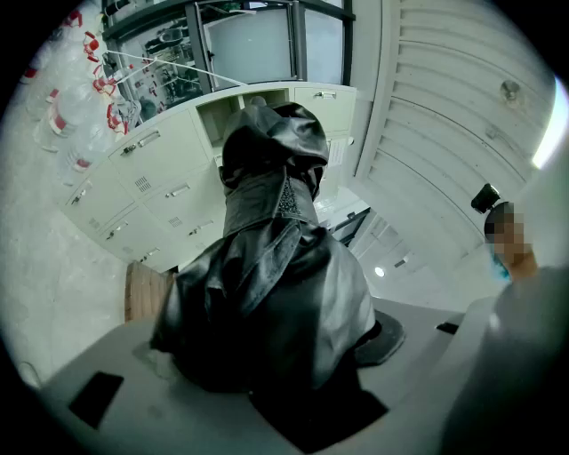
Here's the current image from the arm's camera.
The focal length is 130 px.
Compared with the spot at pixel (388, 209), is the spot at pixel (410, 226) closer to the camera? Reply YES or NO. YES.
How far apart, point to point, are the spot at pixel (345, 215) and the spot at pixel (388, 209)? Straight line: 1.36 meters.
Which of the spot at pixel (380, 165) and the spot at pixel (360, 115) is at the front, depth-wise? It looks like the spot at pixel (360, 115) is nearer.
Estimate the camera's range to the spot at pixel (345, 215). About 3.04 meters from the camera.
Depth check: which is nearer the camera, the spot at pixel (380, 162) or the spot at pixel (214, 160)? Should be the spot at pixel (214, 160).
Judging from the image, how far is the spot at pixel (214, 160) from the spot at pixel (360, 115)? About 1.68 meters apart.
